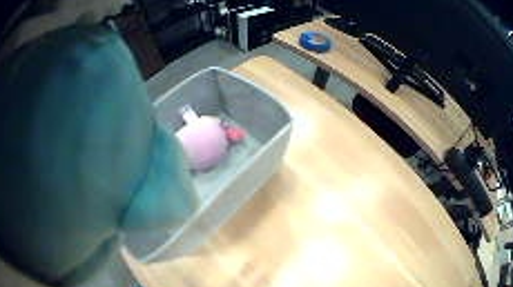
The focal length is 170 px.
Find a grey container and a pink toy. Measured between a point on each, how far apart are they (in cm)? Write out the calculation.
Grey container: at (215, 92), depth ~ 36.8 cm
Pink toy: at (206, 136), depth ~ 32.5 cm
Difference in the image plane ~ 12.1 cm
Depth difference = 36.8 - 32.5 = 4.3 cm
Distance = sqrt(difference in the image plane**2 + depth difference**2) = sqrt(12.1**2 + 4.3**2) = 12.8 cm
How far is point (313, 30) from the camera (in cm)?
57.2
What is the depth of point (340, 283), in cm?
30.8
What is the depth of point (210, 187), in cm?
35.5
